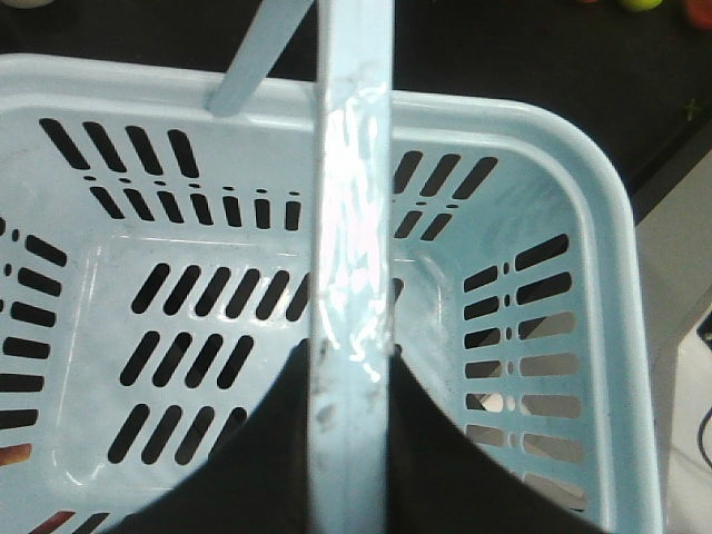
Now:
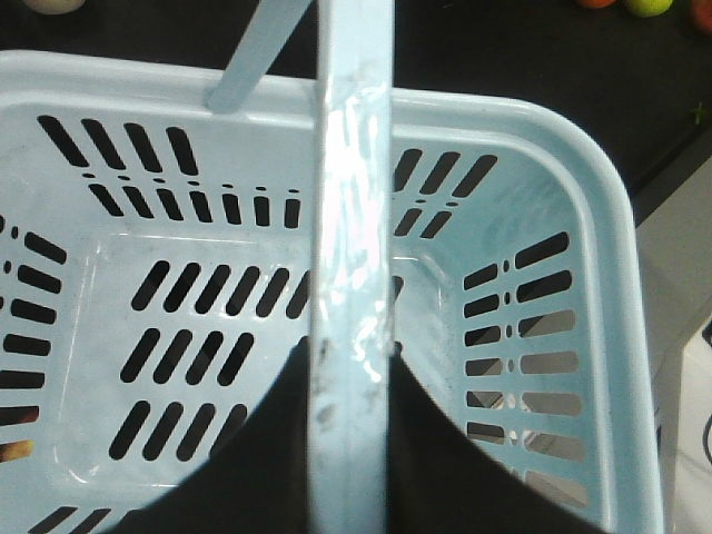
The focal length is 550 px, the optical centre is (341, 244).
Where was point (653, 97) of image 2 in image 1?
[647, 93]
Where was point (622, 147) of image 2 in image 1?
[616, 145]
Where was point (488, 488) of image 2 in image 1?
on the gripper
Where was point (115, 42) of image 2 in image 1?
[95, 41]
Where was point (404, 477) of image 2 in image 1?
on the gripper
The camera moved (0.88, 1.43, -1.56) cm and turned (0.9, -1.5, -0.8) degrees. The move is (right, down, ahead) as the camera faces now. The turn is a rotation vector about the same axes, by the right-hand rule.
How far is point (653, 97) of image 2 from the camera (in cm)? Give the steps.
Match in image 1: (647, 93)
Lens distortion: small
Without the rotation = (647, 93) rotated by (-0.9, 1.5, 0.8) degrees = (667, 104)
Shift in x = 667 - 653 = 14 px
Pixels from centre = 667 - 341 = 326 px
Depth = (focal length * move right - pixels from centre * move ahead) / shift = (550 * 0.88 - 326 * (-1.56)) / 14 = (484 - (-508.56)) / 14 = 992.56 / 14 = 70.9 cm
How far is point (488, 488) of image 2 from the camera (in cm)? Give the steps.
Match in image 1: it moves with the camera, so can't triangulate
Estimated depth: about 6.6 cm
